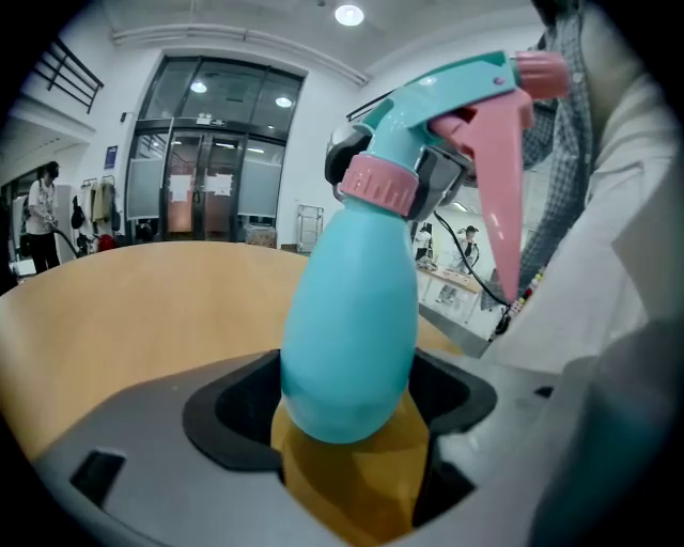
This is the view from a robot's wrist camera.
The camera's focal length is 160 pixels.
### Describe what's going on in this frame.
A teal spray bottle with a pink collar and trigger is right in front of the camera, by the gripper, with a light wood table behind it. The room is a bright, white-walled space with tall glass doors and clothes hanging on a rack. A few people are visible in the background.

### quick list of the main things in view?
Spray bottle, wooden table, gripper, glass doors, hanging clothes, people

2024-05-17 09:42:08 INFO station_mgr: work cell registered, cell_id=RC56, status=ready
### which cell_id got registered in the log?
RC56

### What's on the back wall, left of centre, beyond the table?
It's a set of glass double doors with papers stuck on them.

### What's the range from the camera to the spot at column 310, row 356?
7.8 centimeters

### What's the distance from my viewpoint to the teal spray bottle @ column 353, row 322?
7.4 centimeters

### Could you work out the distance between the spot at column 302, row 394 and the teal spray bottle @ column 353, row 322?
5.7 centimeters

